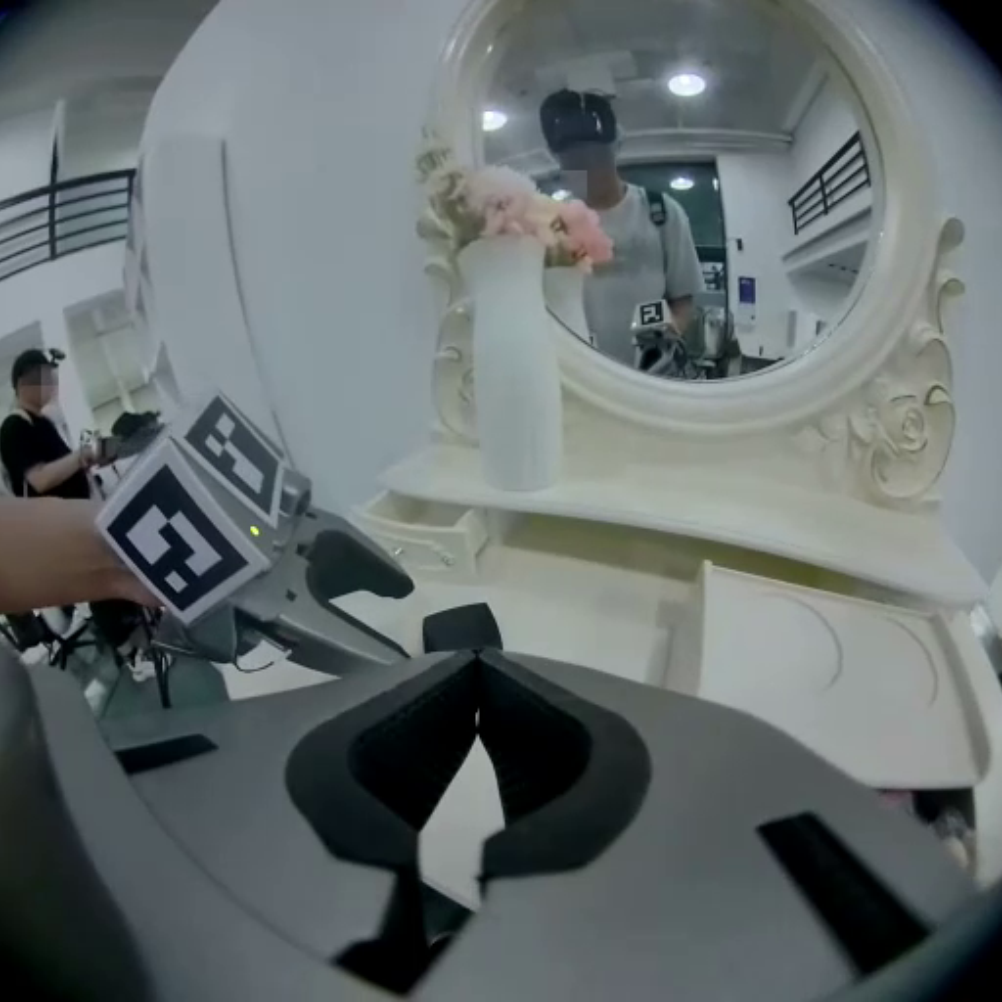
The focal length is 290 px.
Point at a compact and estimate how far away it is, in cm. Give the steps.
Position in the image: (460, 627)
Endpoints: (423, 628), (498, 628)
Apparent size = 498 - 423 = 75 px
True size ≈ 6.6 cm
Depth = focal length * true size / apparent size = 290 * 6.6 / 75 = 25.5 cm
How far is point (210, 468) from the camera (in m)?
0.10
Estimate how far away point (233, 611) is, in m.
0.11
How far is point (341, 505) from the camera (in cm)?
82.9
